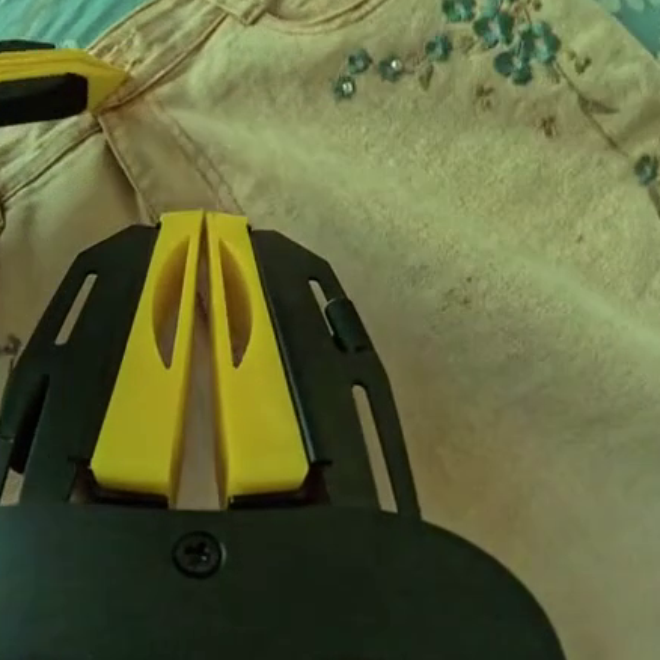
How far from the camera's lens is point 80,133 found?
188 millimetres

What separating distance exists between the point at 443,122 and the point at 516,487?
15.4cm

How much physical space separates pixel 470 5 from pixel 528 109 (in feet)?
0.173

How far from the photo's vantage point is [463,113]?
0.171 meters

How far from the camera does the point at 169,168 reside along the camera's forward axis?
18.0cm

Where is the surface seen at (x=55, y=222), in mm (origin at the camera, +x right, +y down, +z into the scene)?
(-144, -54, 186)

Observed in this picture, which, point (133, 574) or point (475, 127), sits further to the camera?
point (475, 127)

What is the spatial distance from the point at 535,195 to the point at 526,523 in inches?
5.26

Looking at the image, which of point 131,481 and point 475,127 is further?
point 475,127

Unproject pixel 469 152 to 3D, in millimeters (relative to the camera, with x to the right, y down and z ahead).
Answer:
(64, -72, 173)

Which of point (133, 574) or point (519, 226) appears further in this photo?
point (519, 226)

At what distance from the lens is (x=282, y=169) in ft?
0.590

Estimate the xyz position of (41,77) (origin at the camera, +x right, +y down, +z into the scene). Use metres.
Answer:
(-0.123, -0.109, 0.132)

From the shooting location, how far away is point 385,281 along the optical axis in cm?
17.5

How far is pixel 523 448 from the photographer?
168 mm

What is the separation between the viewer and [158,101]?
0.601 feet

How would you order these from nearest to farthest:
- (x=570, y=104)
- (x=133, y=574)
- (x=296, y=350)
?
(x=133, y=574) → (x=296, y=350) → (x=570, y=104)

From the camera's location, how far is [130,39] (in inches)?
7.51

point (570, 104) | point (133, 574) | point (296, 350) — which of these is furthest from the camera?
point (570, 104)

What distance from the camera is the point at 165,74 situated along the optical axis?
18.5 cm

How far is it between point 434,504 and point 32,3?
17.19 inches

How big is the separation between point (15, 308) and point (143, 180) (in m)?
0.104

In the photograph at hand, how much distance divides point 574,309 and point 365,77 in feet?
0.443
